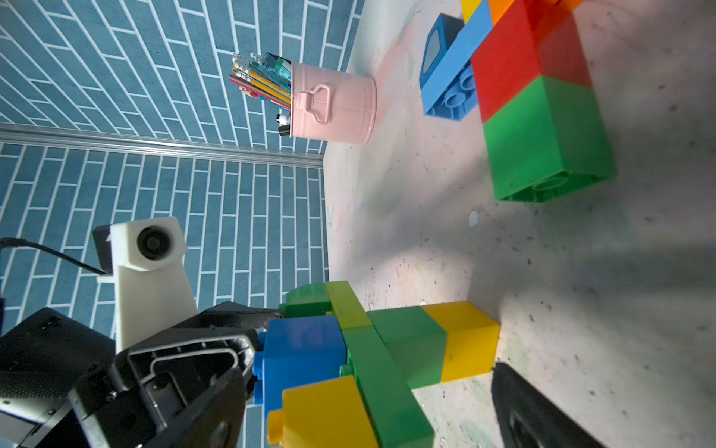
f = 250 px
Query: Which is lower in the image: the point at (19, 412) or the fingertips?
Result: The point at (19, 412)
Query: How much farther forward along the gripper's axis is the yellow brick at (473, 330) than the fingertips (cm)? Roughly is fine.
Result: 5 centimeters
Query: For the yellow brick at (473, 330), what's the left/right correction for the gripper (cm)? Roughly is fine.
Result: Right 6 centimeters
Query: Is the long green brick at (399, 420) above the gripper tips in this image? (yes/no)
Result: No
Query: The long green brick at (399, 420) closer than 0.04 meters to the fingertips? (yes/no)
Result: Yes
